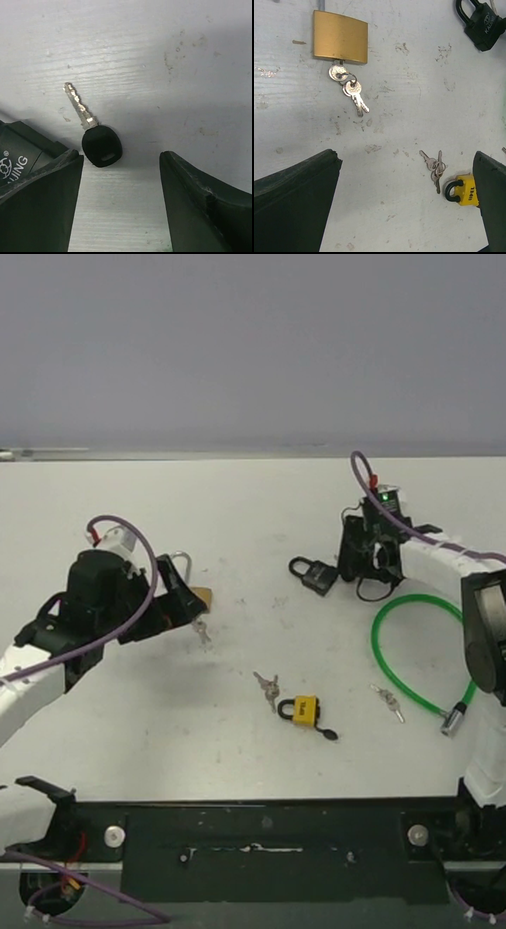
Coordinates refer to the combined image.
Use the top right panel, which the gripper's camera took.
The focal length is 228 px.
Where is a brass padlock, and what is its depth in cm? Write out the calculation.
Pixel: (341, 38)
Endpoints: (313, 33), (367, 41)
Size in the image = √((367 - 313)² + (41 - 33)²) = 55 px
Physical size ≈ 5.6 cm
Depth = focal length · physical size / size in the image = 228 · 5.6 / 55 = 23.2 cm
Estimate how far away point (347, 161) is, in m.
0.266
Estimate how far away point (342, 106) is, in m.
0.257
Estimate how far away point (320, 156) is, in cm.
12.8
